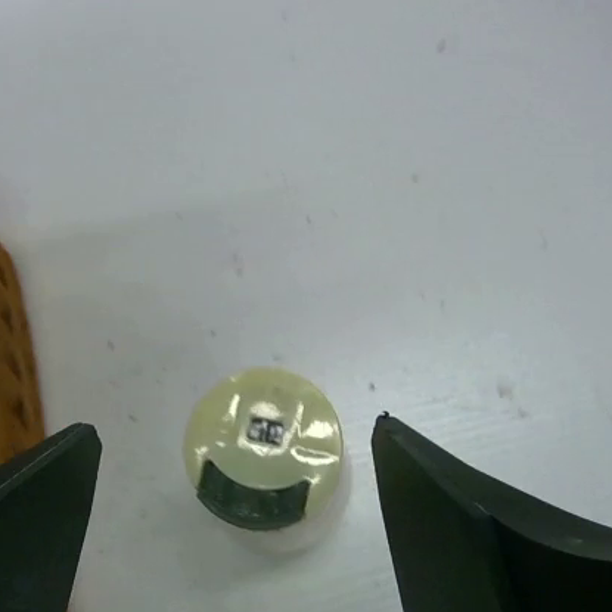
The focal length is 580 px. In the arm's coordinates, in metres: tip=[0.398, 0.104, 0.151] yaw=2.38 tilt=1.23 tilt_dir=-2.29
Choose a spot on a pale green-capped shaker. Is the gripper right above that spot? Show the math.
Pale green-capped shaker: at (264, 450)
Where the gripper would land: (245, 450)
Error right in the image ≈ 0.006 m
Error up in the image ≈ 0.000 m
Image right, in the arm's axes = (cos(yaw), sin(yaw)) = (cos(2.38), sin(2.38)) = (-0.724, 0.690)
Image up, in the arm's axes = (-sin(yaw), cos(yaw)) = (-0.690, -0.724)
Move = error right × image right + error up × image up = 0.006 × (-0.724, 0.690) + 0.000 × (-0.690, -0.724) = (-0.004, 0.004) m
Target = tip + move = (0.398, 0.104) + (-0.004, 0.004) = (0.394, 0.108) m
Distance to move = √((-0.004)² + 0.004²) = 0.006 m
Lined up (within 0.02 m)? 0.006 < 0.02, so yes
